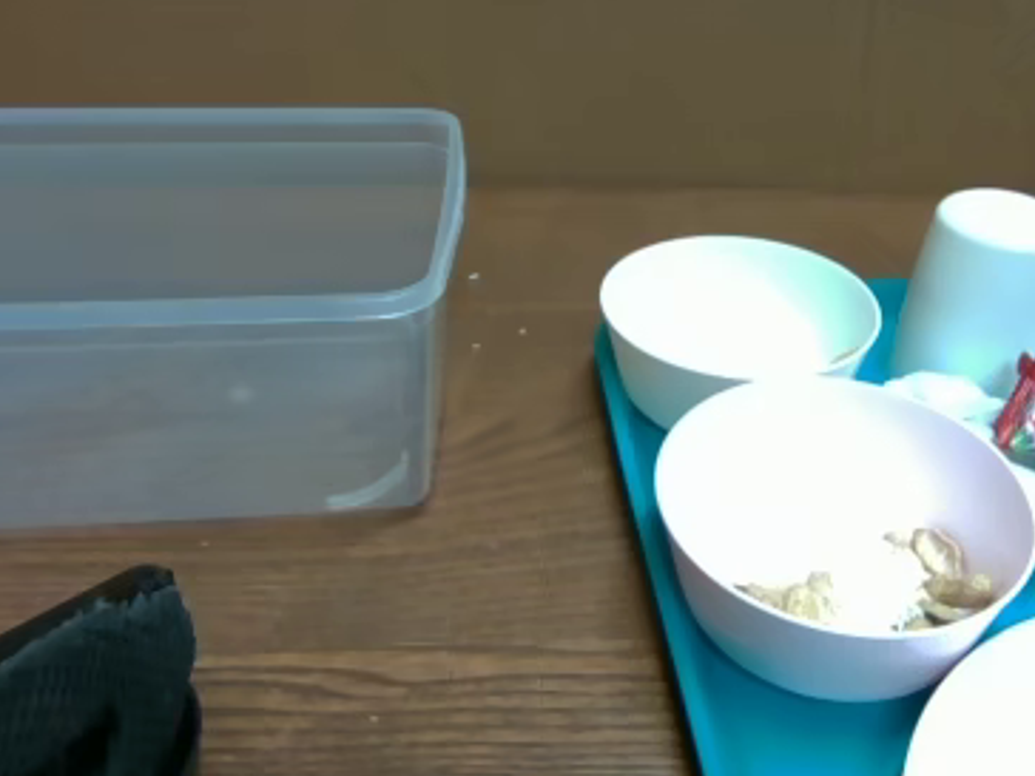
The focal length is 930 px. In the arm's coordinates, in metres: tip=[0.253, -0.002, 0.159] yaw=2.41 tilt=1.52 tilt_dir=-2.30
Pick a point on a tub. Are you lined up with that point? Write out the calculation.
Tub: at (92, 319)
Where the gripper would land, going straight down: below the picture
Gap right in the picture ~ -0.157 m
Gap up in the picture ~ 0.168 m
Picture right, in the arm's axes = (cos(yaw), sin(yaw)) = (cos(2.41), sin(2.41)) = (-0.744, 0.668)
Picture up, in the arm's axes = (-sin(yaw), cos(yaw)) = (-0.668, -0.744)
Move = gap right * picture right + gap up * picture up = -0.157 * (-0.744, 0.668) + 0.168 * (-0.668, -0.744) = (0.005, -0.230) m
Goal = tip + move = (0.253, -0.002) + (0.005, -0.230) = (0.258, -0.232) m
Length of the move = sqrt(0.005**2 + (-0.230)**2) = 0.230 m
Lined up (within 0.02 m)? 0.230 >= 0.02, so no
